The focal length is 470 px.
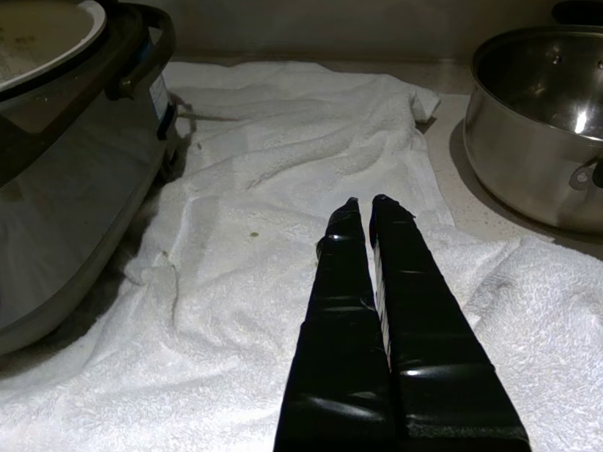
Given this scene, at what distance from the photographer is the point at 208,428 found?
313 mm

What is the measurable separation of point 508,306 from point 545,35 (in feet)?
1.231

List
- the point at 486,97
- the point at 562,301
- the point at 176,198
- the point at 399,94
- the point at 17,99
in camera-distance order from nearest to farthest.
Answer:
the point at 562,301 → the point at 17,99 → the point at 486,97 → the point at 176,198 → the point at 399,94

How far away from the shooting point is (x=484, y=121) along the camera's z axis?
426 mm

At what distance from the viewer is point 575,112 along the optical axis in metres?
0.518

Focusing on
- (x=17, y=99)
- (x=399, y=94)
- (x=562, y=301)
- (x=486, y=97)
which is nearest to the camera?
(x=562, y=301)

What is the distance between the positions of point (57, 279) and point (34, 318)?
3.0cm

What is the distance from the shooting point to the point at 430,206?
461mm

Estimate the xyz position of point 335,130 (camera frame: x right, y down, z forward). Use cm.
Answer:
(4.1, -11.0, 54.4)

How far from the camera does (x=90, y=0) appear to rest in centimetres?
44.2

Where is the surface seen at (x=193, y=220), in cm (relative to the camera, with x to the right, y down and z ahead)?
(-10.2, -0.5, 45.9)

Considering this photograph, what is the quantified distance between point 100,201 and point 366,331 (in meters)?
0.336

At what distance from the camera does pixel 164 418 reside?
12.57 inches

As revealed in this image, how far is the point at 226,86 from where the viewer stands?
64.1 centimetres

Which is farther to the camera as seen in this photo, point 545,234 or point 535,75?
point 535,75

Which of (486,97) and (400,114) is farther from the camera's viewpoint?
(400,114)

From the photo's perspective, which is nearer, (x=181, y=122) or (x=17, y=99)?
(x=17, y=99)

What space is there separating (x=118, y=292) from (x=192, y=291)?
65 millimetres

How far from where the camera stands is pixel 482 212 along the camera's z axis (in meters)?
0.458

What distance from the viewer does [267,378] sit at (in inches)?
13.21

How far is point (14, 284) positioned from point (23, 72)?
30.5 cm

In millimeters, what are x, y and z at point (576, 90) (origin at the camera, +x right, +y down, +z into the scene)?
(316, -156, 521)

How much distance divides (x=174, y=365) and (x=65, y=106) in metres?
0.193
